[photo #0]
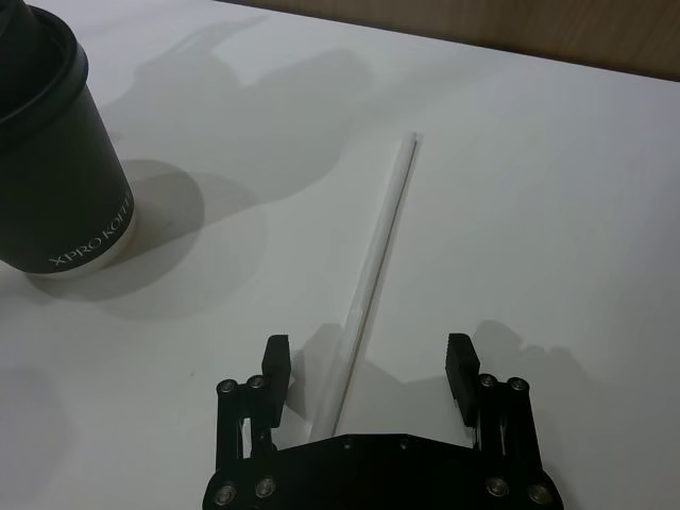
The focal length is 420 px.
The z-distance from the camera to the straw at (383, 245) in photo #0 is 22 centimeters.
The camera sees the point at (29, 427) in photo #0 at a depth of 17 centimeters.
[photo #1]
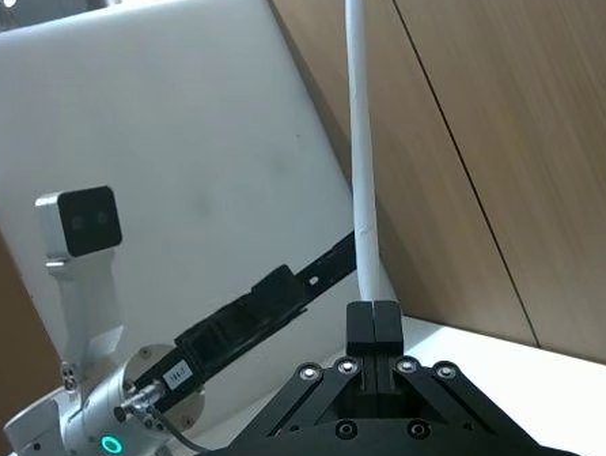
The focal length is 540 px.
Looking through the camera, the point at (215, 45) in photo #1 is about 86 centimeters away.
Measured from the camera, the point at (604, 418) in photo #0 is 18 centimeters away.
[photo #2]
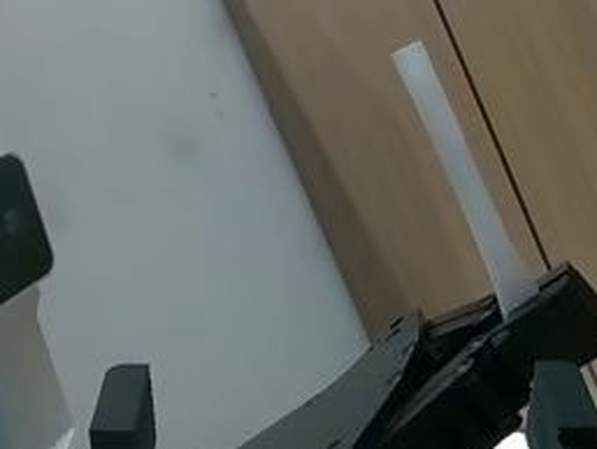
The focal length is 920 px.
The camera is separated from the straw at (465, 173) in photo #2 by 22 centimeters.
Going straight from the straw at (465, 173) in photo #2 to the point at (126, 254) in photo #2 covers 69 centimeters.
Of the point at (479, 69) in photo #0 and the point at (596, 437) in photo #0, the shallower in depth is the point at (596, 437) in photo #0.
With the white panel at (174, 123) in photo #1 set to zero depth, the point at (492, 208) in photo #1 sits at -22 centimeters.
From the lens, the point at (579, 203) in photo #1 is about 50 centimeters away.
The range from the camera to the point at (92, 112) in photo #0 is 17 centimeters.
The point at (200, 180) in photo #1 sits 86 centimeters from the camera.
